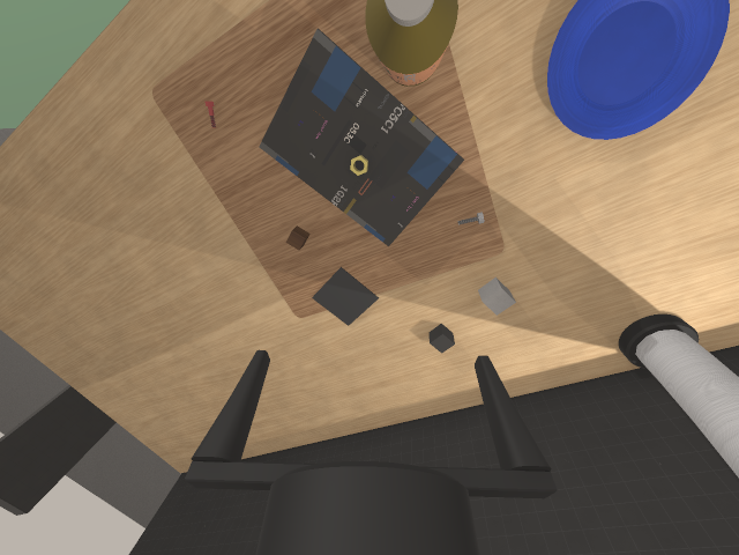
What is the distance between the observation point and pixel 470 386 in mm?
551

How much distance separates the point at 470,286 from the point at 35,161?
691 millimetres

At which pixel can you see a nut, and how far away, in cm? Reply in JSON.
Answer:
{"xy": [353, 167], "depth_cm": 35.0}

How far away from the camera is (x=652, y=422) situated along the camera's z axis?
0.424 meters

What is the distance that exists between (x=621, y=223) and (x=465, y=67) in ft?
0.915

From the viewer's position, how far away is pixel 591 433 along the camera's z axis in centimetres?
45.0

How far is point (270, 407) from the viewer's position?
2.162 feet

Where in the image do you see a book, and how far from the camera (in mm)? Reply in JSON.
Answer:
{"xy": [350, 127], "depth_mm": 339}

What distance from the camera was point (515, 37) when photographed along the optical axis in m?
0.311

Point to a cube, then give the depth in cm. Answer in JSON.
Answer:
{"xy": [495, 296], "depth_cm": 42.0}

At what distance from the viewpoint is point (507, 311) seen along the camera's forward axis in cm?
46.6

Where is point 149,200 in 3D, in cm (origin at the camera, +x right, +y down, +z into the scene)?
(-34.0, -11.9, 45.7)

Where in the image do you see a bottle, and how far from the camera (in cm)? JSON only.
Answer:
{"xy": [409, 38], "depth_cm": 20.0}

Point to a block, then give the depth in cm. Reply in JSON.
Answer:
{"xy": [298, 237], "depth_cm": 42.6}

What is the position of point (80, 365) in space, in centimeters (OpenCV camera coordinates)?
(-66.3, 20.3, 67.9)

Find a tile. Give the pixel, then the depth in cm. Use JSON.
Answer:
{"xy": [344, 296], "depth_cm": 48.8}

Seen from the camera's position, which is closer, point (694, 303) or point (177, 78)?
point (177, 78)

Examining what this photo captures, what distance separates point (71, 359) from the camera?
2.203 feet

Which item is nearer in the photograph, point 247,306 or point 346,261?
point 346,261

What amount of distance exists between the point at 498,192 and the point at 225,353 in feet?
1.861

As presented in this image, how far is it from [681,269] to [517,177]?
0.866ft

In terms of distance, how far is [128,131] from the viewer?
411mm

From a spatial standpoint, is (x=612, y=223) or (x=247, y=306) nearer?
(x=612, y=223)
